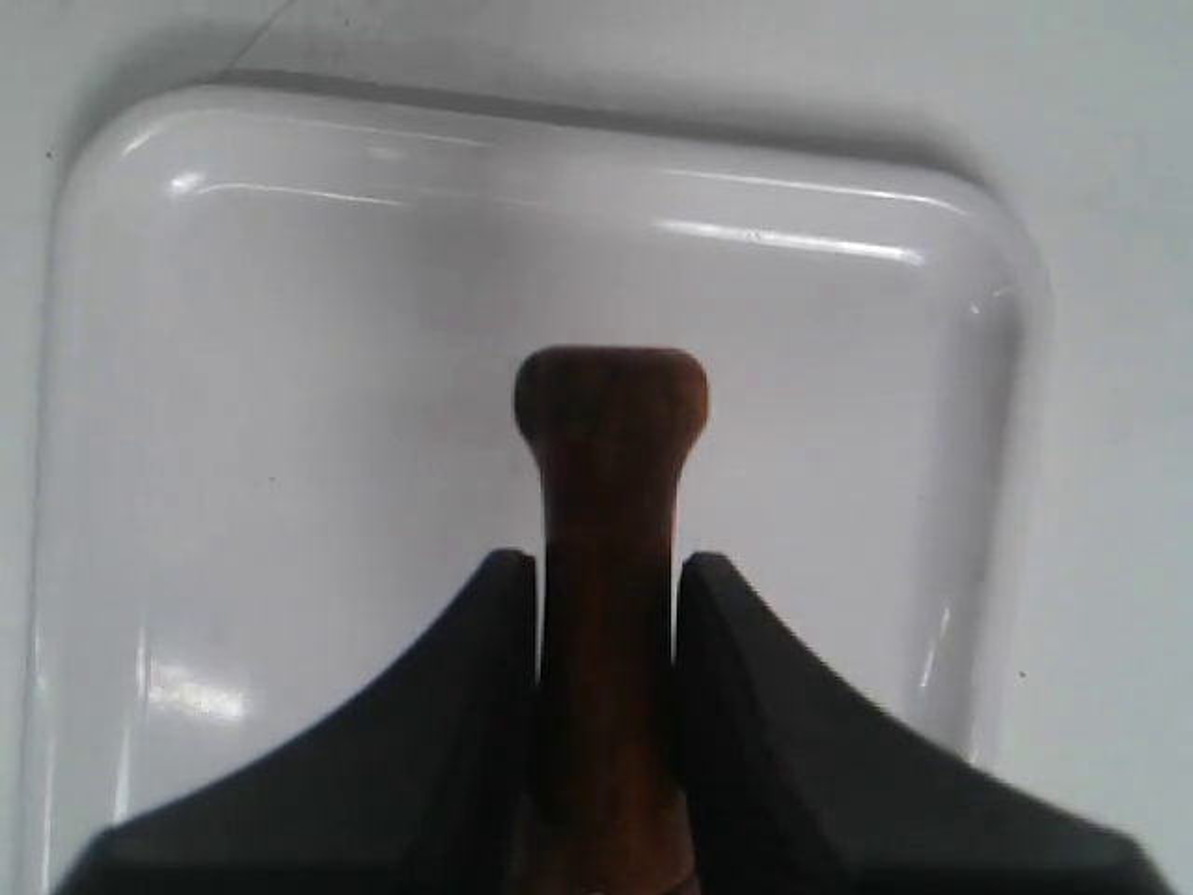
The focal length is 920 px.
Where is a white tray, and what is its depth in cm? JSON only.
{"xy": [151, 207], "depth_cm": 18.9}
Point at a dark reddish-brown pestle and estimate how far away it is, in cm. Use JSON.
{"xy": [606, 541], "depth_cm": 10.4}
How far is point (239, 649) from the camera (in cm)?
20.1
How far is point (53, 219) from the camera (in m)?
0.188
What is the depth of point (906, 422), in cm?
20.0
